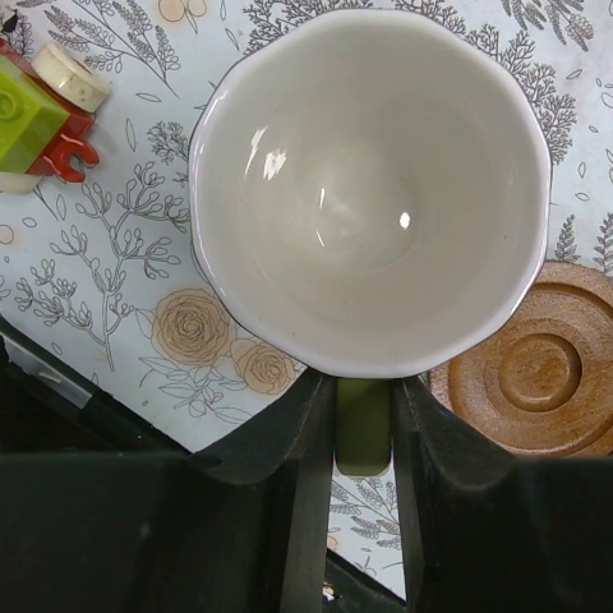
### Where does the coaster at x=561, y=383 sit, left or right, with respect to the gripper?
To line up with the coaster at x=561, y=383, the gripper must shift right.

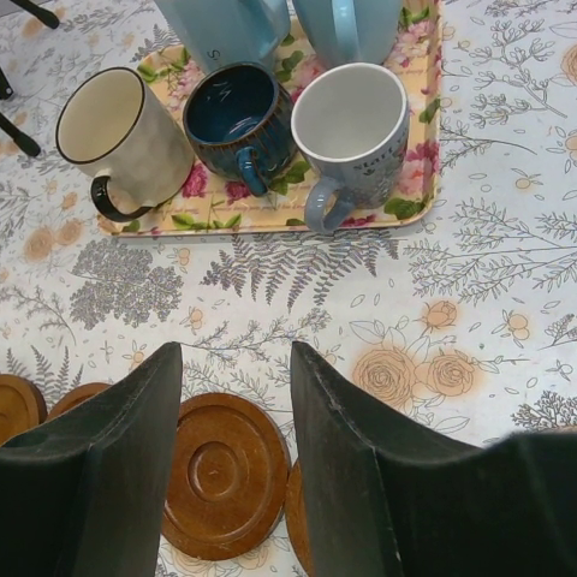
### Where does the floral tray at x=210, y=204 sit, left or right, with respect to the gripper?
To line up with the floral tray at x=210, y=204, the gripper must shift left.

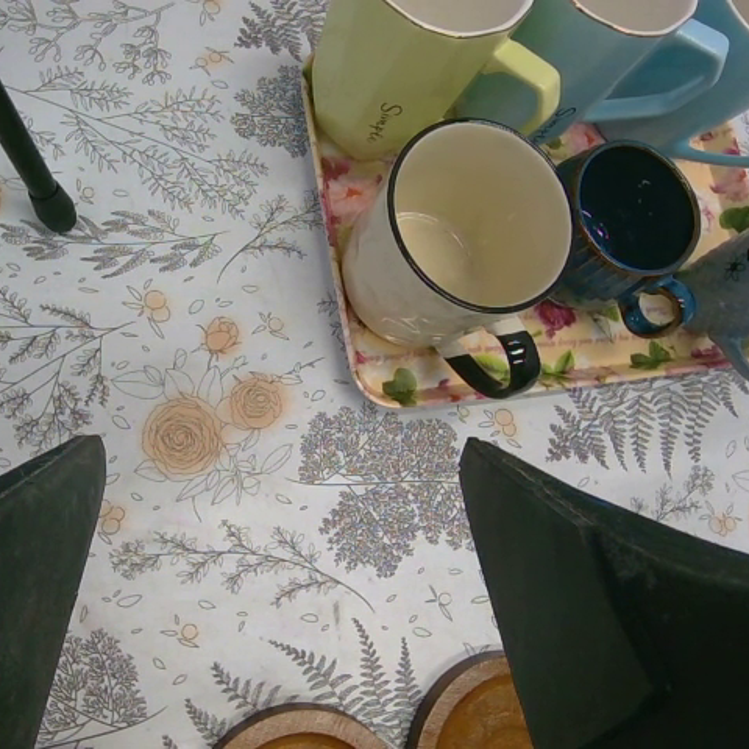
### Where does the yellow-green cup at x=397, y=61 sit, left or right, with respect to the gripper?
To line up with the yellow-green cup at x=397, y=61, the gripper must shift right.

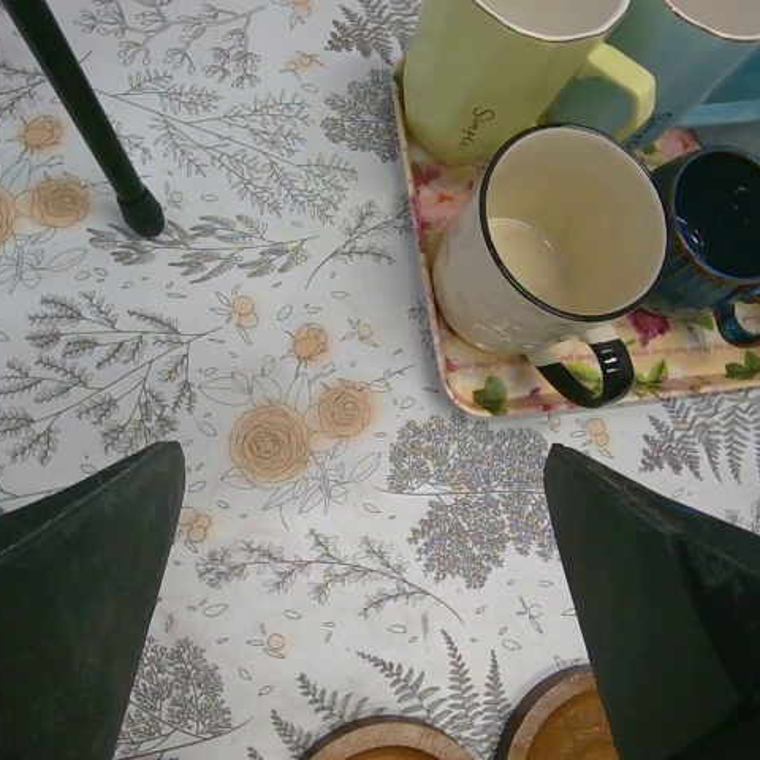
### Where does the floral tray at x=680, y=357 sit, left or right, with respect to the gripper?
To line up with the floral tray at x=680, y=357, the gripper must shift right.

